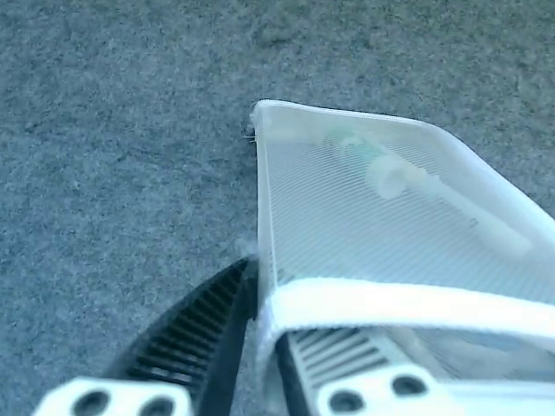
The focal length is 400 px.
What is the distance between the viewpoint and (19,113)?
29.3cm

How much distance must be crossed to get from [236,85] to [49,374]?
231 millimetres

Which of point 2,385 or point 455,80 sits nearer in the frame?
point 2,385

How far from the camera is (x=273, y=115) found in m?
0.285

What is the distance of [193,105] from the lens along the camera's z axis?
0.972 feet

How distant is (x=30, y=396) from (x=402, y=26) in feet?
1.198

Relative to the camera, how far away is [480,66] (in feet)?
0.993

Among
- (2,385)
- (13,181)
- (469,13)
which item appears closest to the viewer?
(2,385)

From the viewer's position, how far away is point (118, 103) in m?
0.295

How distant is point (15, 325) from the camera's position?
261mm

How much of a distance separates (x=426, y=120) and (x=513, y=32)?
10.4cm

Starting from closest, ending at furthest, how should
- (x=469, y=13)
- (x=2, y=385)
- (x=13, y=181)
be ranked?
(x=2, y=385) < (x=13, y=181) < (x=469, y=13)

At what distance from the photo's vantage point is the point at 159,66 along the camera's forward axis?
30.2 centimetres

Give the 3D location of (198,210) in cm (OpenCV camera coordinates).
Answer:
(-5.5, 0.2, 27.8)

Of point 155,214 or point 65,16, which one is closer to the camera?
point 155,214

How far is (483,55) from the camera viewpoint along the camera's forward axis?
30.5 cm

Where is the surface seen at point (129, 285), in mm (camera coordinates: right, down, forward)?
(-98, 51, 266)

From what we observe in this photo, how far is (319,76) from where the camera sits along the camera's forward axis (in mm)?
301

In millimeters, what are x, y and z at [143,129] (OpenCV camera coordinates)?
(-97, -57, 292)

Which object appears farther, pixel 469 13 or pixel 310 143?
pixel 469 13

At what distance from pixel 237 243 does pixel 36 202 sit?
0.143m

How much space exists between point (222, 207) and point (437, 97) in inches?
6.96

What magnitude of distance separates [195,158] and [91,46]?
4.74 inches
